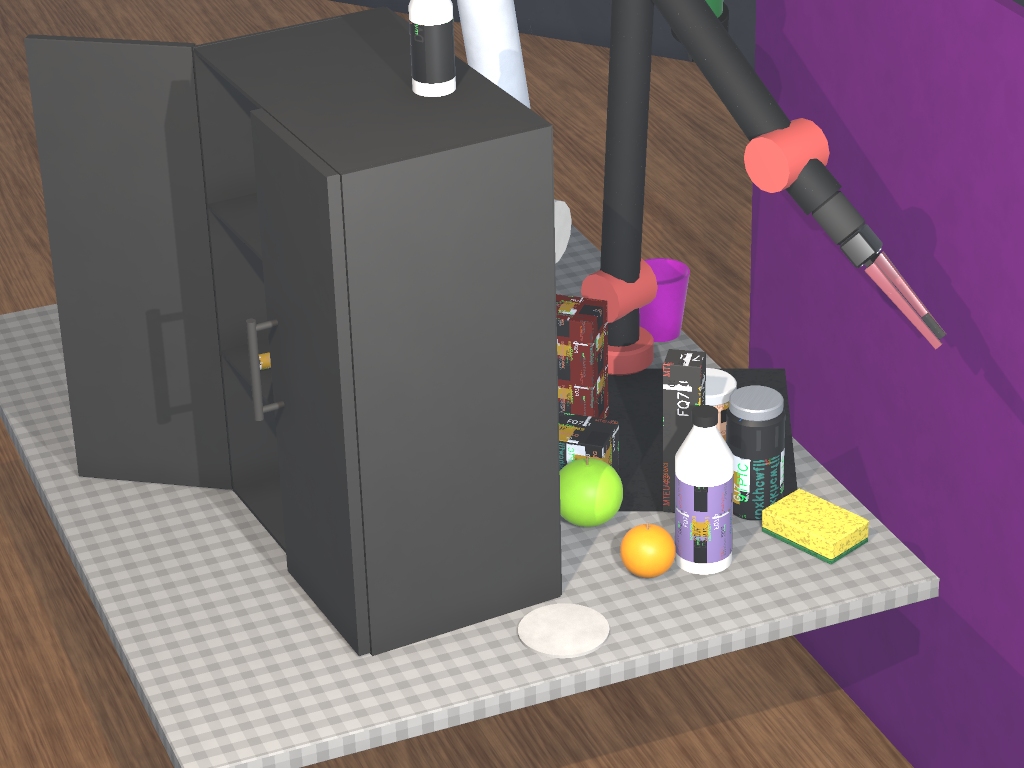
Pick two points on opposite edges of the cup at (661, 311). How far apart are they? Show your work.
Real size ~ 11.5 cm
Edge pixels: (659, 341), (667, 259)
Size in pixels = sqrt((667 - 659)**2 + (341 - 259)**2) = 82 px
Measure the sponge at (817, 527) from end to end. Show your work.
Real size ~ 11.6 cm
Edge pixels: (770, 505), (859, 546)
Size in pixels = sqrt((859 - 770)**2 + (546 - 505)**2) = 98 px
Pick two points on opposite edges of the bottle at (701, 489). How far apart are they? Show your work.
Real size ~ 6.5 cm
Edge pixels: (675, 489), (732, 489)
Size in pixels = 732 - 675 = 57 px
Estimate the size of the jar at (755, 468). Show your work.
Real size ~ 16.1 cm
Edge pixels: (755, 386), (755, 519)
Size in pixels = 519 - 386 = 133 px
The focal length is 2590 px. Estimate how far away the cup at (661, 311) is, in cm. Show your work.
Distance from the camera = focal length * real size / size in pixels = 2590 * 11.5 / 82 = 363.2 cm
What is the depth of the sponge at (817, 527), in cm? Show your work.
Distance from the camera = focal length * real size / size in pixels = 2590 * 11.6 / 98 = 306.6 cm
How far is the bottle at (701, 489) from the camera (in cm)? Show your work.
Distance from the camera = focal length * real size / size in pixels = 2590 * 6.5 / 57 = 295.4 cm
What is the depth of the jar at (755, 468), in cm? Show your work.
Distance from the camera = focal length * real size / size in pixels = 2590 * 16.1 / 133 = 313.5 cm
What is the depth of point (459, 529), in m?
2.850
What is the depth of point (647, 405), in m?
3.343
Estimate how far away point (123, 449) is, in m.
3.188
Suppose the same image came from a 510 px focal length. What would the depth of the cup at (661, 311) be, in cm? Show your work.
Distance from the camera = focal length * real size / size in pixels = 510 * 11.5 / 82 = 71.5 cm
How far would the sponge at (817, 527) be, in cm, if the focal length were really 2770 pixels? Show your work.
Distance from the camera = focal length * real size / size in pixels = 2770 * 11.6 / 98 = 327.9 cm
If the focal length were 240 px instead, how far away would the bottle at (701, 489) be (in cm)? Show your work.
Distance from the camera = focal length * real size / size in pixels = 240 * 6.5 / 57 = 27.4 cm
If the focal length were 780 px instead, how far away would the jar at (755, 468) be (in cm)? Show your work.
Distance from the camera = focal length * real size / size in pixels = 780 * 16.1 / 133 = 94.4 cm
